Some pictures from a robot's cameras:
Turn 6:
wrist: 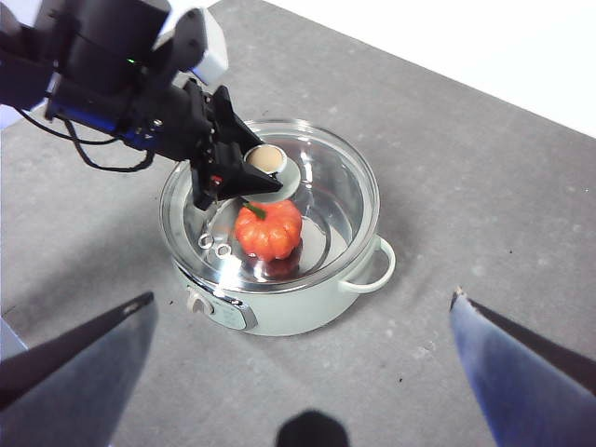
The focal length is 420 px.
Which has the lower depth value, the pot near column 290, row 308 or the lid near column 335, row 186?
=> the pot
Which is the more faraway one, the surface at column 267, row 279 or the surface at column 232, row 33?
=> the surface at column 232, row 33
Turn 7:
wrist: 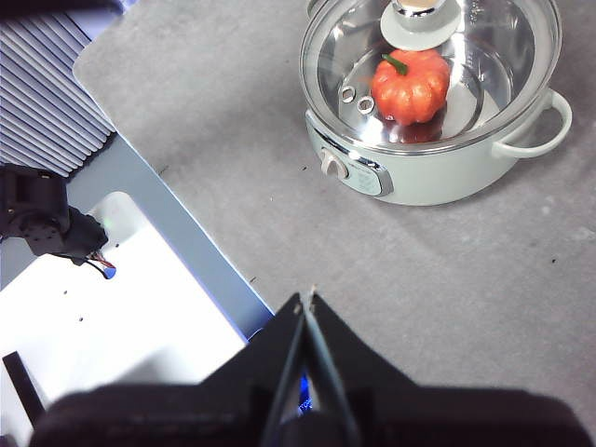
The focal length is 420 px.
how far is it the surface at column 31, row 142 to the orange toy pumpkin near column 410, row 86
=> ~142.8 cm
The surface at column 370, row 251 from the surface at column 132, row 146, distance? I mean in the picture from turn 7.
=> ~39.6 cm
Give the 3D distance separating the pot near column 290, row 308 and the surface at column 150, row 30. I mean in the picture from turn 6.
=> ~27.8 cm
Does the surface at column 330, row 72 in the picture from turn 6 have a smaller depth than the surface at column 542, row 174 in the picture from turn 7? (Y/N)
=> N
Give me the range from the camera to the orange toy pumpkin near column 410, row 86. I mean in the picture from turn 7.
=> ~42.6 cm
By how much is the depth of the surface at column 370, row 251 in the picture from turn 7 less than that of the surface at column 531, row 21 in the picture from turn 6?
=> 15.2 cm
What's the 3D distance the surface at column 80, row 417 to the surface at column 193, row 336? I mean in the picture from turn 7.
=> ~47.3 cm
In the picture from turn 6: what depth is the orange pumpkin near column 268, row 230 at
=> ~48.2 cm
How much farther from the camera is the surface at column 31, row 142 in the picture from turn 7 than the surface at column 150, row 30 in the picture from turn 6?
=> 112.3 cm
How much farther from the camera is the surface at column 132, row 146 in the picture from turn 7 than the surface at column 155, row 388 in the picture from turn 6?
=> 15.1 cm
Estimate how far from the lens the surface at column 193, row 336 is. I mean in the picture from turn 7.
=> ~50.0 cm
